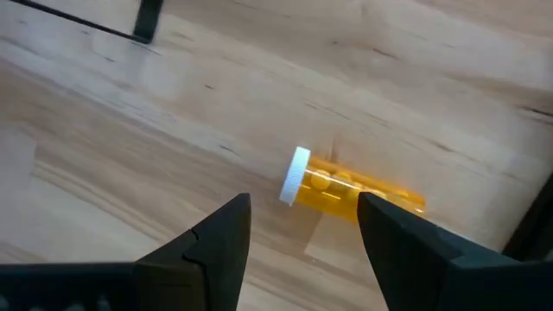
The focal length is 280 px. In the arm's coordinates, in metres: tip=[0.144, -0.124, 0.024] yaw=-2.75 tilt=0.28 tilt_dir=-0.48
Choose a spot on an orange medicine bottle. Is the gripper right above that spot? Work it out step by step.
Orange medicine bottle: pixel (332, 187)
Spot straight below the gripper: (315, 185)
Gap right in the picture ≈ 0.008 m
Gap up in the picture ≈ -0.001 m
Picture right, in the arm's axes = (cos(yaw), sin(yaw)) = (cos(-2.75), sin(-2.75)) = (-0.924, -0.382)
Picture up, in the arm's axes = (-sin(yaw), cos(yaw)) = (0.382, -0.924)
Move = gap right × picture right + gap up × picture up = 0.008 × (-0.924, -0.382) + (-0.001) × (0.382, -0.924) = (-0.008, -0.002) m
New position = tip + move = (0.144, -0.124) + (-0.008, -0.002) = (0.136, -0.126) m
Distance to move = √((-0.008)² + (-0.002)²) = 0.008 m
Lined up (within 0.02 m)? 0.008 < 0.02, so yes
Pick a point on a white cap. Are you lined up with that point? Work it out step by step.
White cap: pixel (296, 175)
Spot straight below the gripper: (315, 185)
Gap right in the picture ≈ -0.007 m
Gap up in the picture ≈ 0.007 m
Picture right, in the arm's axes = (cos(yaw), sin(yaw)) = (cos(-2.75), sin(-2.75)) = (-0.924, -0.382)
Picture up, in the arm's axes = (-sin(yaw), cos(yaw)) = (0.382, -0.924)
Move = gap right × picture right + gap up × picture up = -0.007 × (-0.924, -0.382) + 0.007 × (0.382, -0.924) = (0.009, -0.004) m
New position = tip + move = (0.144, -0.124) + (0.009, -0.004) = (0.153, -0.128) m
Distance to move = √(0.009² + (-0.004)²) = 0.010 m
Lined up (within 0.02 m)? 0.010 < 0.02, so yes
